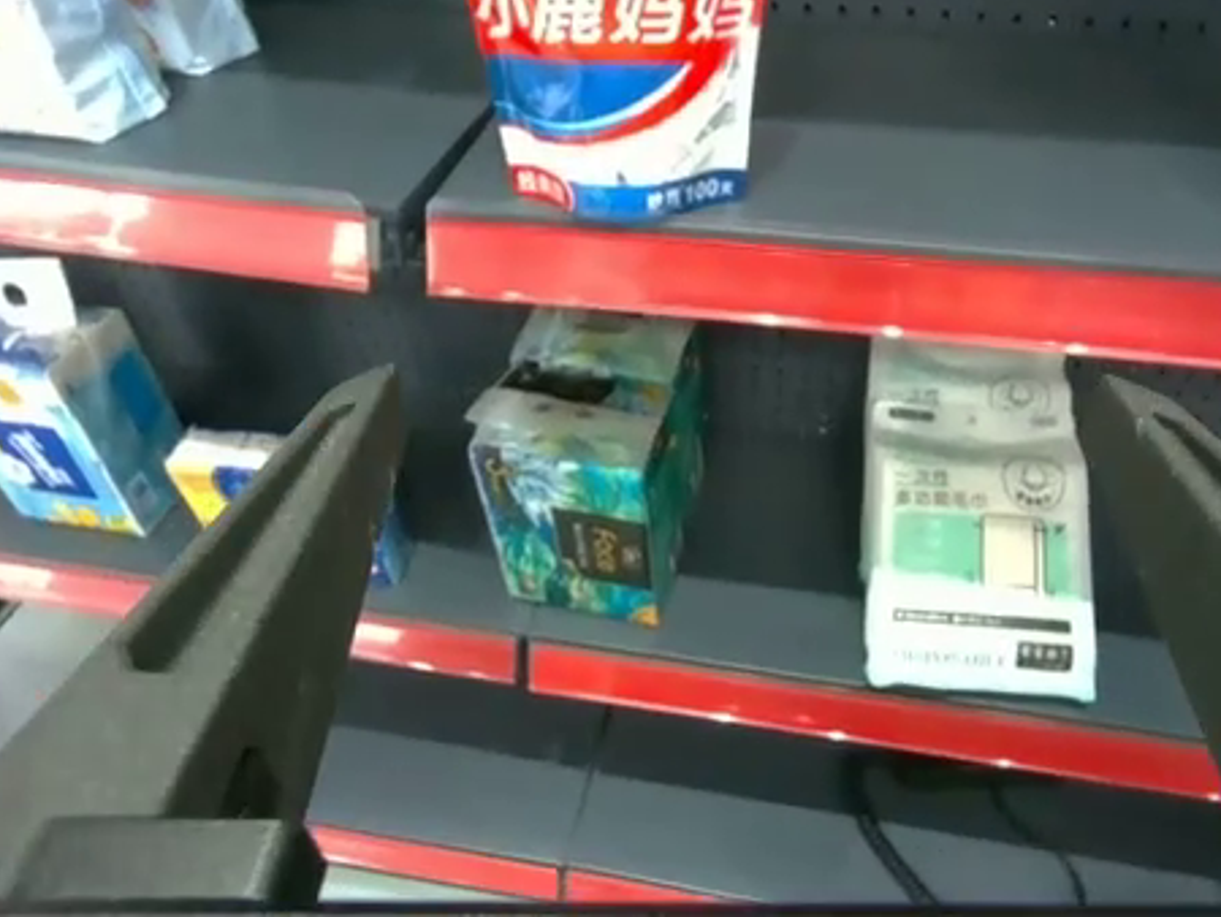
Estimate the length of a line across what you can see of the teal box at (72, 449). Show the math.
Real size ≈ 18.6 cm
Edges: (9, 327), (114, 529)
Apparent size = √((114 - 9)² + (529 - 327)²) = 228 px
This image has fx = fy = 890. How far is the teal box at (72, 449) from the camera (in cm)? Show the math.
Distance from the camera = focal length × real size / apparent size = 890 × 18.6 / 228 = 72.6 cm
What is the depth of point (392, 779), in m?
0.983
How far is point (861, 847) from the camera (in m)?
0.956
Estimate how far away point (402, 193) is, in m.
0.455
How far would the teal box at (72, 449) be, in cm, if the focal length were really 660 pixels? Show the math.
Distance from the camera = focal length × real size / apparent size = 660 × 18.6 / 228 = 53.8 cm
